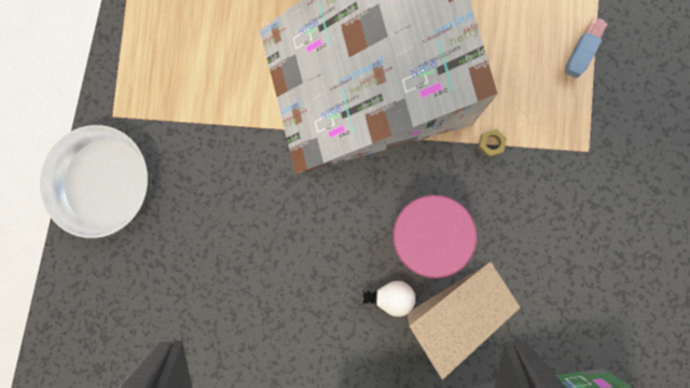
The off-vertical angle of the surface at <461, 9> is 57°.
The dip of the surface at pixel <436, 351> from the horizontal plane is 35°.
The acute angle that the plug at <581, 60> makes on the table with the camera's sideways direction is 62°.
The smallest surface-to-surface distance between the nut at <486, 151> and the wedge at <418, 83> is 1.0 centimetres.
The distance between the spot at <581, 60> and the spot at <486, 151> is 10.2 centimetres.
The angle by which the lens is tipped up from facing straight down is 7°.
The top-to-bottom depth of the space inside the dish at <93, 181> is 1.8 centimetres.
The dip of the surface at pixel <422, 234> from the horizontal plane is 0°.
